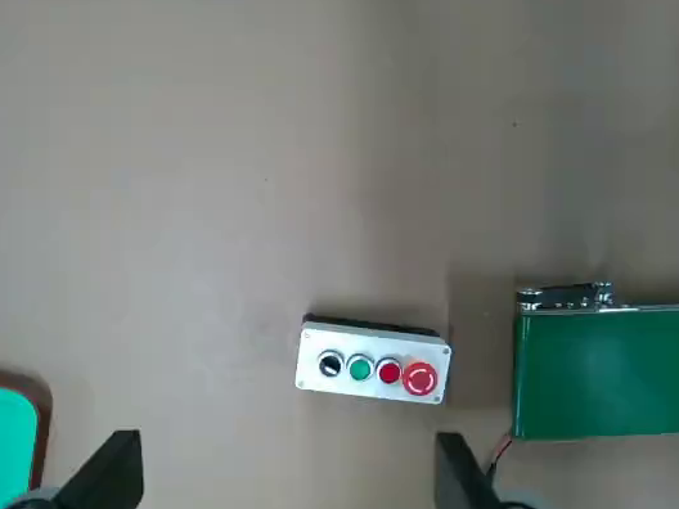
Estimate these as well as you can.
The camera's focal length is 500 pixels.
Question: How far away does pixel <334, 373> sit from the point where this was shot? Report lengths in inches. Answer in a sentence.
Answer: The depth of pixel <334, 373> is 21.3in.

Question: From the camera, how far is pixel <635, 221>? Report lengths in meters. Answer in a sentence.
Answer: Pixel <635, 221> has a depth from the camera of 0.628m.

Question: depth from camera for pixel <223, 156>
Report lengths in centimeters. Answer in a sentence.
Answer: In camera coordinates, pixel <223, 156> has a depth of 58.5cm.

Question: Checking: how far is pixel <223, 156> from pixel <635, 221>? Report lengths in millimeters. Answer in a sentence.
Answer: Pixel <635, 221> lies at a distance from pixel <223, 156> of about 508mm.

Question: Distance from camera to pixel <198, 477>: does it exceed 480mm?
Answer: Yes

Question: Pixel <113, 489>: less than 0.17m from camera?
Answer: Yes

